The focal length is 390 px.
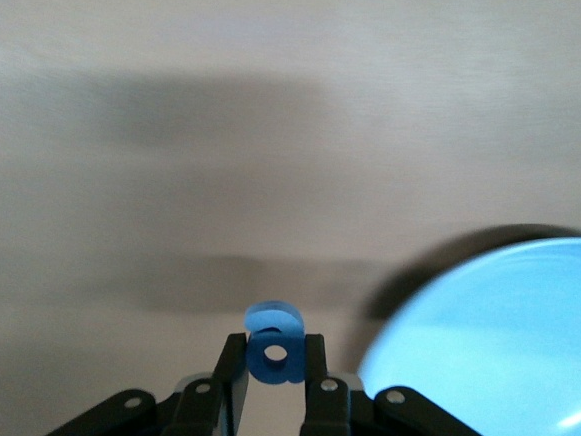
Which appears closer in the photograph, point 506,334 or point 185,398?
point 185,398

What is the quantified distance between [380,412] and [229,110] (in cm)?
14.4

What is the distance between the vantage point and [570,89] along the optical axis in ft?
0.585

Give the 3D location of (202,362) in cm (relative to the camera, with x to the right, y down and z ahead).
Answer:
(-5.2, 8.5, 23.1)

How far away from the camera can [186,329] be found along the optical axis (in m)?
0.224

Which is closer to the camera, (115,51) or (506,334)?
(115,51)

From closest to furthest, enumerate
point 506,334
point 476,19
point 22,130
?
1. point 476,19
2. point 22,130
3. point 506,334

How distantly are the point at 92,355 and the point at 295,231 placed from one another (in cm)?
14.4

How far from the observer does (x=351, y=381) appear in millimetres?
145

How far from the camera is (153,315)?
222 mm

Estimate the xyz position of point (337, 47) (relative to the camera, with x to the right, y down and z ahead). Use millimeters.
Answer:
(22, -79, 177)

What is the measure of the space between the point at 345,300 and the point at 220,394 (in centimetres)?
11.3

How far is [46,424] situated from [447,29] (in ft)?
1.056

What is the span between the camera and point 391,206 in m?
0.198

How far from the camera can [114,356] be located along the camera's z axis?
0.759 ft

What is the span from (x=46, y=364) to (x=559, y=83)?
0.318 meters

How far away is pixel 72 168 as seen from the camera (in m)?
0.198

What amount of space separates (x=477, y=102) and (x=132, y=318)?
216 millimetres

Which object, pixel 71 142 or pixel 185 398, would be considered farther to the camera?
pixel 71 142

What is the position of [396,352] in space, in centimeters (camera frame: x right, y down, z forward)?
(5.9, 7.5, 21.5)

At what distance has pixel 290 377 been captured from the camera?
14.8 centimetres

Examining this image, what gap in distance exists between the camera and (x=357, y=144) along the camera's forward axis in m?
0.190

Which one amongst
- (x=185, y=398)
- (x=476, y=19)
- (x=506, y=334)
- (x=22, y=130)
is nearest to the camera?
(x=185, y=398)
